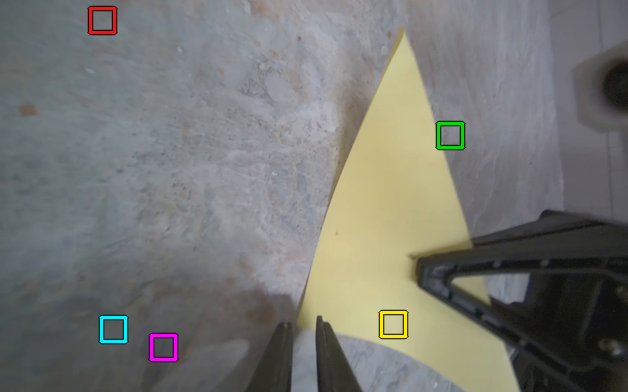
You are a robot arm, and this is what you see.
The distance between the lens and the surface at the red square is 0.066 m.
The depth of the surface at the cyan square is 0.064 m.
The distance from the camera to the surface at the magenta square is 0.070 m.
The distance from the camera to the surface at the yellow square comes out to 0.125 m.
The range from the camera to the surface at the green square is 0.174 m.
